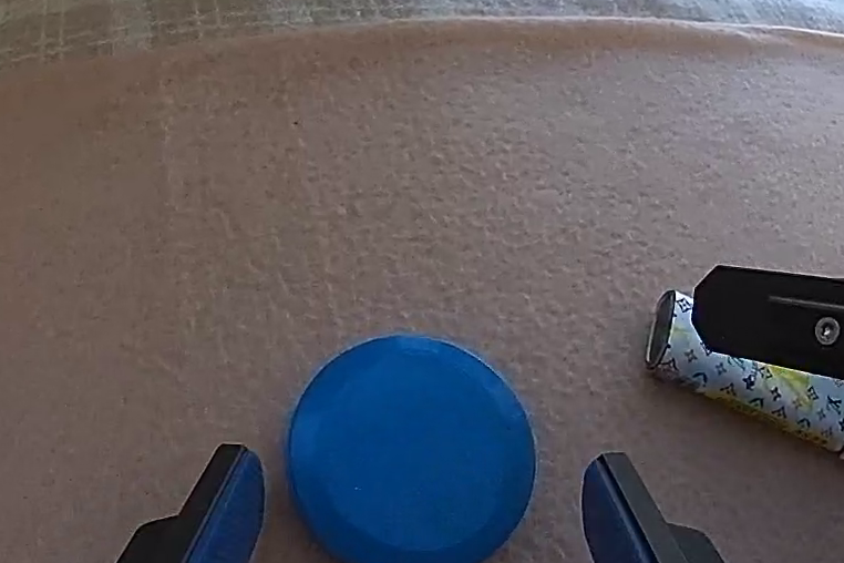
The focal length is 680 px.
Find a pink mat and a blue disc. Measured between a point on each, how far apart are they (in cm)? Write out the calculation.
Pink mat: pixel (89, 211), depth ≈ 15.0 cm
Blue disc: pixel (413, 458), depth ≈ 12.8 cm
Offset in the image plane ≈ 9.4 cm
Depth offset = 15.0 - 12.8 = 2.2 cm
Straight-line distance = √(offset in the image plane² + depth offset²) = √(9.4² + 2.2²) = 9.7 cm
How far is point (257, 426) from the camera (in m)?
0.138
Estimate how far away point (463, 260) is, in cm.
16.6
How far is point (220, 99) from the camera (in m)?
0.172
